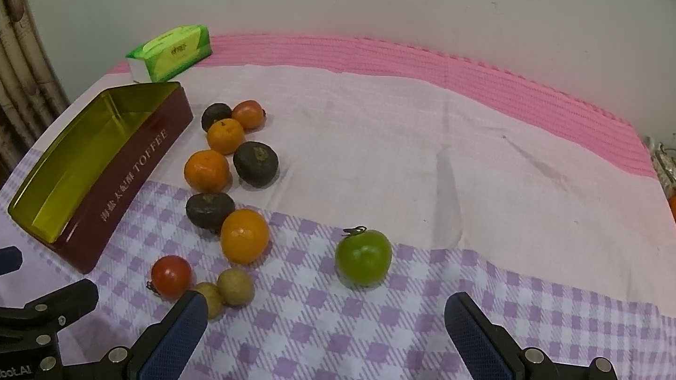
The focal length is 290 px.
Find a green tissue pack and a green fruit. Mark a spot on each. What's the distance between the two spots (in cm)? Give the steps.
Green tissue pack: at (176, 50), depth ≈ 37.4 cm
Green fruit: at (364, 253), depth ≈ 17.6 cm
Offset across the image ≈ 39.8 cm
Depth offset = 37.4 - 17.6 = 19.8 cm
Straight-line distance = √(offset across the image² + depth offset²) = √(39.8² + 19.8²) = 44.5 cm
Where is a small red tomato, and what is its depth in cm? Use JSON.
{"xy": [171, 272], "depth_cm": 17.5}
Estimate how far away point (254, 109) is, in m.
0.28
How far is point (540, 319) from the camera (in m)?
0.17
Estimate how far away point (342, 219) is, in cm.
22.6
